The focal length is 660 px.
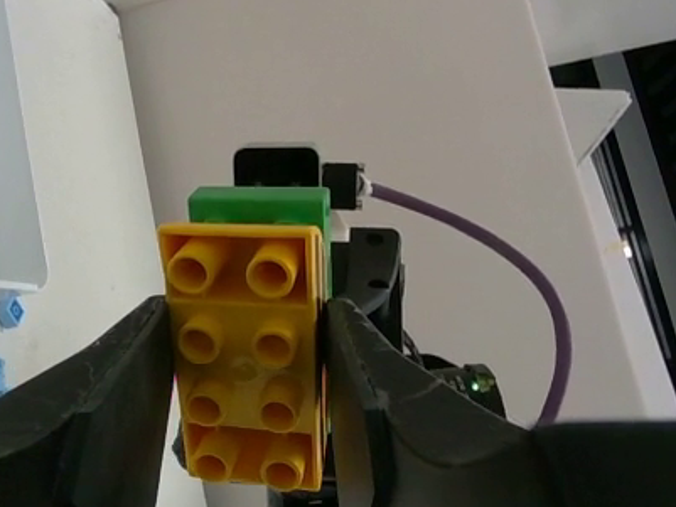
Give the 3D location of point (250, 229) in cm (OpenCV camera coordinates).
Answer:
(-1.8, -0.5, 13.0)

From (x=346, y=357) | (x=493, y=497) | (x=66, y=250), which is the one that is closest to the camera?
(x=493, y=497)

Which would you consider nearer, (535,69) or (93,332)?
(93,332)

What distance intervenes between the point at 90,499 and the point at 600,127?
5.507ft

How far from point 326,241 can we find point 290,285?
0.024m

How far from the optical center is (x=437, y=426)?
0.078m

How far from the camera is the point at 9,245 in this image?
419 mm

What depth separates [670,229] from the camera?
3.593m

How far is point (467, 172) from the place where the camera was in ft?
2.805

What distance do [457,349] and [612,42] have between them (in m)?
0.924

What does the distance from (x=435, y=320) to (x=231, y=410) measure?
716 mm

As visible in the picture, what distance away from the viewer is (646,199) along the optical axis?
11.859 ft

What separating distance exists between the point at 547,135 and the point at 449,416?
0.832 meters

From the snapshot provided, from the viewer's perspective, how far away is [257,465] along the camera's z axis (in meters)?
0.148

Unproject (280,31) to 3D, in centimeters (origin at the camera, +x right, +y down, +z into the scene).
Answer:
(-7.9, -30.4, 88.9)

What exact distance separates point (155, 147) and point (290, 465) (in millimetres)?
798

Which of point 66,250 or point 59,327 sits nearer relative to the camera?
point 59,327

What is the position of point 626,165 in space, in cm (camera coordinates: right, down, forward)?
(153.7, -47.2, 363.9)

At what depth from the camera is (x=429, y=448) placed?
68mm

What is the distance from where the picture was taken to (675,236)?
141.18 inches

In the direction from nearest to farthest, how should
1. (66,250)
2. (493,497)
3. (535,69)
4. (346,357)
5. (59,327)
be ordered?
(493,497)
(346,357)
(59,327)
(66,250)
(535,69)

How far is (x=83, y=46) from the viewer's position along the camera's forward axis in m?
0.701

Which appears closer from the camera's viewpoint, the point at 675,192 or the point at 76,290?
the point at 76,290
